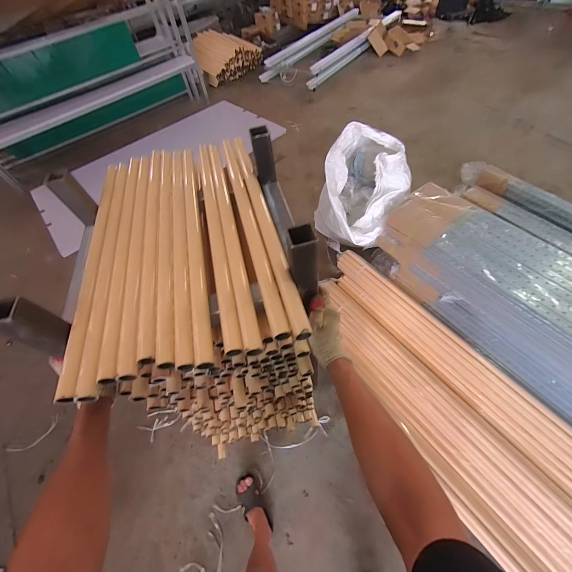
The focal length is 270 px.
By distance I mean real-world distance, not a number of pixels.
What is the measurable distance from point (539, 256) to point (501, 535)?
1095mm

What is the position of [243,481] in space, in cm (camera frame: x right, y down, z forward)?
(-17.6, 82.0, 111.6)

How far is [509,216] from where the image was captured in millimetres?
1736

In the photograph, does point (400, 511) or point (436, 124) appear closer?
point (400, 511)

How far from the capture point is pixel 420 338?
1.393 meters

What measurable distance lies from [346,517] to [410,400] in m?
0.560

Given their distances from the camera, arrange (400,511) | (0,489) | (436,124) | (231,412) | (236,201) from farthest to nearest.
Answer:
(436,124)
(0,489)
(231,412)
(236,201)
(400,511)

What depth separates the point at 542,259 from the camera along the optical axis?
3.464 feet

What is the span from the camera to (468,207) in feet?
4.096

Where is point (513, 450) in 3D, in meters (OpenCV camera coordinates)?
(0.948, 0.687, 1.112)

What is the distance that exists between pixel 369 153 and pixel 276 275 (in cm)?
136.0

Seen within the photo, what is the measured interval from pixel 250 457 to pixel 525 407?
1.209 meters

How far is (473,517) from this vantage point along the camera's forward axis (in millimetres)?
1081

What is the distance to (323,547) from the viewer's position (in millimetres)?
1039

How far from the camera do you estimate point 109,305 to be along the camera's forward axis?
1.484ft

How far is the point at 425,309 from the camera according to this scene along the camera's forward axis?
4.521 ft

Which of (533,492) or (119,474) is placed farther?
(119,474)

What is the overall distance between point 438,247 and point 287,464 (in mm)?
1205

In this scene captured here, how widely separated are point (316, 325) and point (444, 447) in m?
1.163

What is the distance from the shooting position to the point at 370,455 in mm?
367

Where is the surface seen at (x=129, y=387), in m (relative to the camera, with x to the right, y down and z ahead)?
(-0.297, 0.193, 0.505)

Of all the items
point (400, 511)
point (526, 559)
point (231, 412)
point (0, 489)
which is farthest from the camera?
point (0, 489)

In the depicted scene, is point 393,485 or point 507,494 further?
point 507,494
